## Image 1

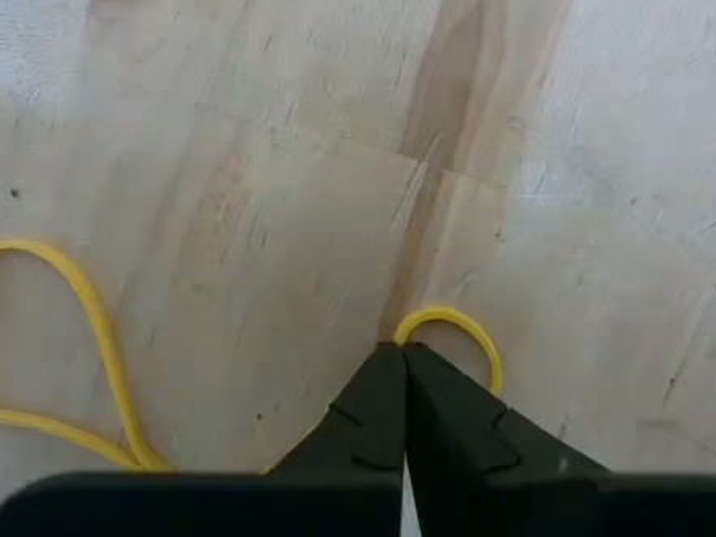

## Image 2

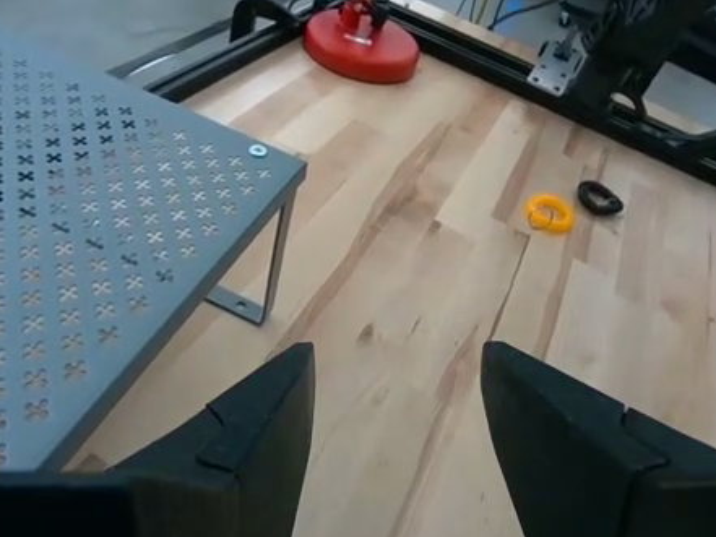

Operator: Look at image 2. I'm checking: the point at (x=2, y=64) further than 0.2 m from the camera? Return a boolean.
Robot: true
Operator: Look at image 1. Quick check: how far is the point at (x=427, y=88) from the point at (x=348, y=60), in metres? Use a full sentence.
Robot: The distance separating the point at (x=427, y=88) and the point at (x=348, y=60) is roughly 0.015 m.
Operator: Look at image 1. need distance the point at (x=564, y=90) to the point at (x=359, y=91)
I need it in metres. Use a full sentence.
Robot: The distance from the point at (x=564, y=90) to the point at (x=359, y=91) is 0.036 m.
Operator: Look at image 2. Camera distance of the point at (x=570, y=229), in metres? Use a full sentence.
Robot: Seen from the camera, the point at (x=570, y=229) lies at a depth of 0.523 m.
